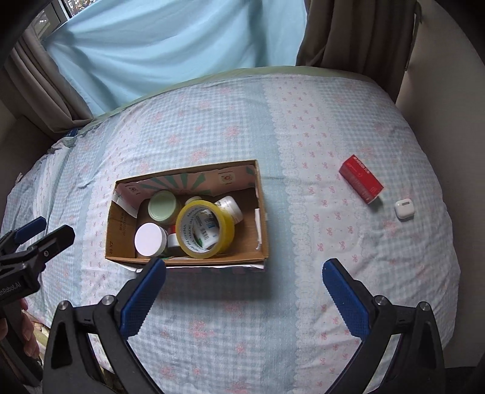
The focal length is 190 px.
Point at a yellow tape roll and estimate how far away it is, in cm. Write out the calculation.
Position in the image: (184, 226)
Opposite edges: (175, 229), (234, 229)
Apparent span = 234 - 175 = 59 px
Actual span ≈ 10.2 cm
Depth = focal length * actual span / apparent span = 190 * 10.2 / 59 = 32.8 cm
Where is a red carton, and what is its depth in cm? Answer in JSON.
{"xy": [352, 170], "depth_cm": 34.0}
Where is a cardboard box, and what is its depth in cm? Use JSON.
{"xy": [246, 245], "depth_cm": 35.7}
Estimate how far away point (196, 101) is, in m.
0.53
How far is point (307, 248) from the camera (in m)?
0.34
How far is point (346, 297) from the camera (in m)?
0.08
